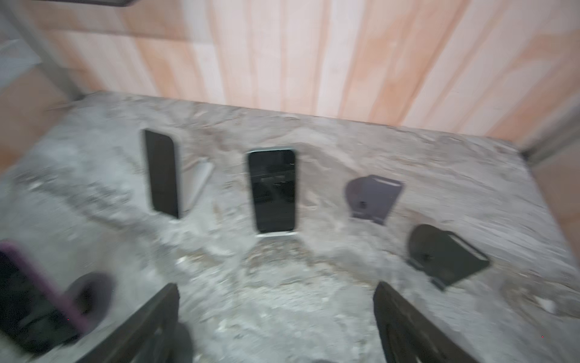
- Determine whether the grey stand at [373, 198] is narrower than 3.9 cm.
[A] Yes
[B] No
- B
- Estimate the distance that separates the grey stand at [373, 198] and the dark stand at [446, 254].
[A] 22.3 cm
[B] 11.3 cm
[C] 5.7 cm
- B
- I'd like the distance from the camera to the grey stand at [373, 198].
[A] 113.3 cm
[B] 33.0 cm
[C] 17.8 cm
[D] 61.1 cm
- B
